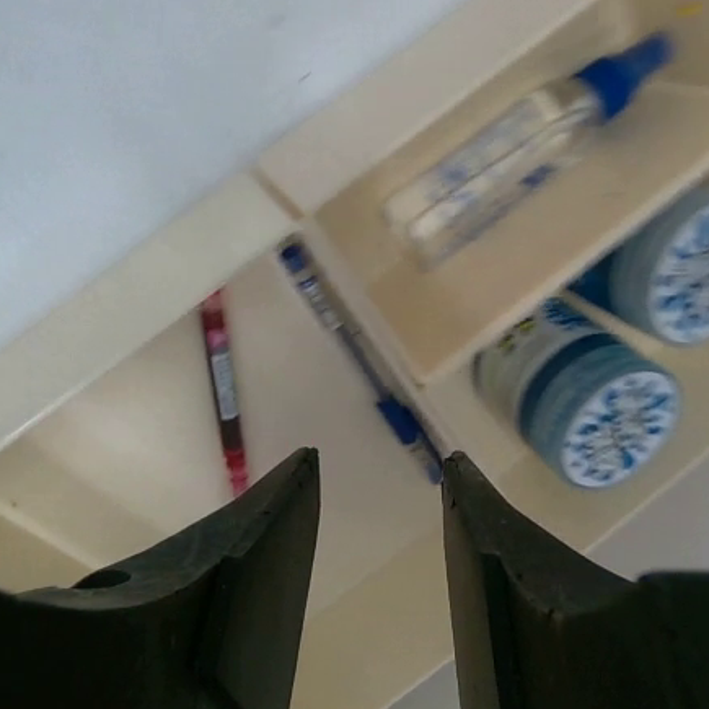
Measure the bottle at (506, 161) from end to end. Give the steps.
True span ~ 13.0 cm
Edges: (406, 238), (669, 39)
Span in the image = sqrt((669 - 406)**2 + (238 - 39)**2) = 330 px
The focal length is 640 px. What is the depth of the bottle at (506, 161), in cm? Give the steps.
Depth = focal length * true span / span in the image = 640 * 13.0 / 330 = 25.2 cm
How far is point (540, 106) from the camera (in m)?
0.24
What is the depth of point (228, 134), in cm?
22.0
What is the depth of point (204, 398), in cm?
26.3
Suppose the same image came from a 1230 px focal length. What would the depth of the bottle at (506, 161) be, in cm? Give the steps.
Depth = focal length * true span / span in the image = 1230 * 13.0 / 330 = 48.5 cm
